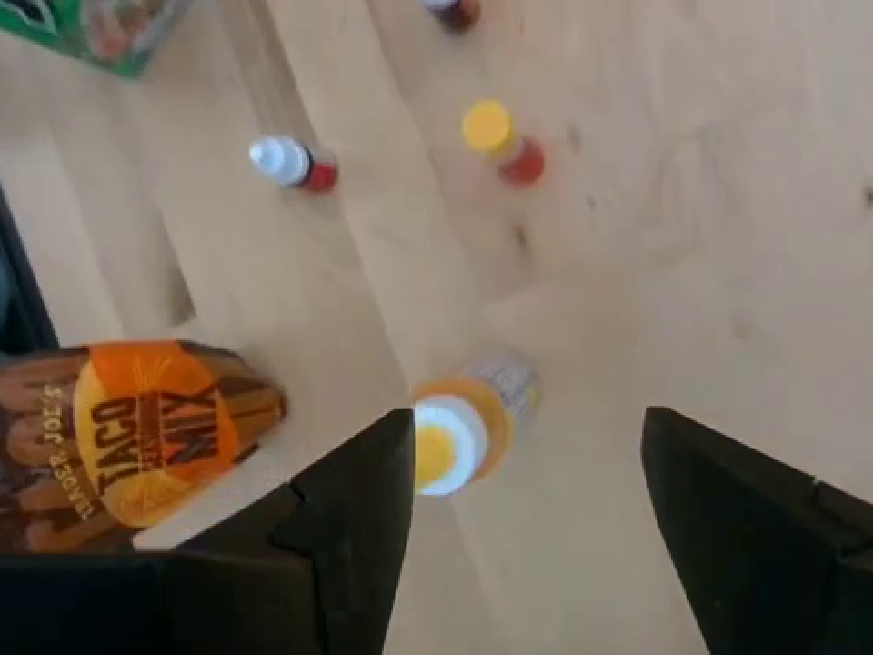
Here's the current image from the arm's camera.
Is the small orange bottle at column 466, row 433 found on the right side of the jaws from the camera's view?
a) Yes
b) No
b
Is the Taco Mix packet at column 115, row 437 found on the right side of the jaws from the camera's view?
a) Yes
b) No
b
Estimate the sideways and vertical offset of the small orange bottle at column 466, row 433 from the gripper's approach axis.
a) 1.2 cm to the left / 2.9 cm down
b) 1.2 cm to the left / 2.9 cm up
a
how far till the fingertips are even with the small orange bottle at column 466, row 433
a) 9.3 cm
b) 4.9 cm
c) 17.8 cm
b
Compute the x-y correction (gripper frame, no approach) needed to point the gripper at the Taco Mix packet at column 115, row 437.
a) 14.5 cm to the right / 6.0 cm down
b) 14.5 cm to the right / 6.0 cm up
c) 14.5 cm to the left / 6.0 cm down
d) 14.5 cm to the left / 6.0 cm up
c
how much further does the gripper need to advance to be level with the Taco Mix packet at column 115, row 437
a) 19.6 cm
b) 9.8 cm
b
